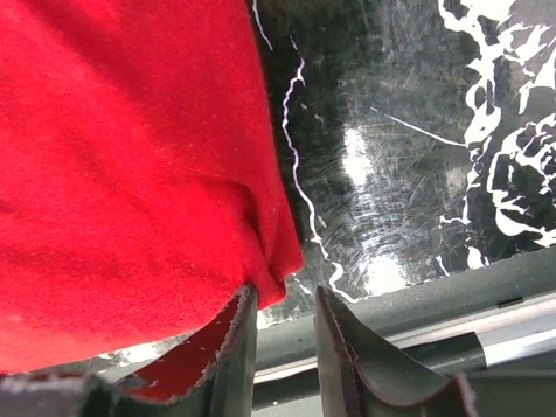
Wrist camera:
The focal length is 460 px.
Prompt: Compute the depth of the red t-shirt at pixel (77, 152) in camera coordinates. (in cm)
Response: Approx. 12.9 centimeters

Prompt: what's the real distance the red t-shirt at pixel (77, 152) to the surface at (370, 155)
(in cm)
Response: Approx. 8.5 centimeters

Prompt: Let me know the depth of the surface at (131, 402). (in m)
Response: Approx. 0.040 meters

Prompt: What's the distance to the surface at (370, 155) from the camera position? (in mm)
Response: Approx. 140 millimeters

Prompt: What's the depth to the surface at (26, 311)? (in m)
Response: Approx. 0.146 meters

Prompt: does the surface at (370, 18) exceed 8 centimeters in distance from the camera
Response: Yes

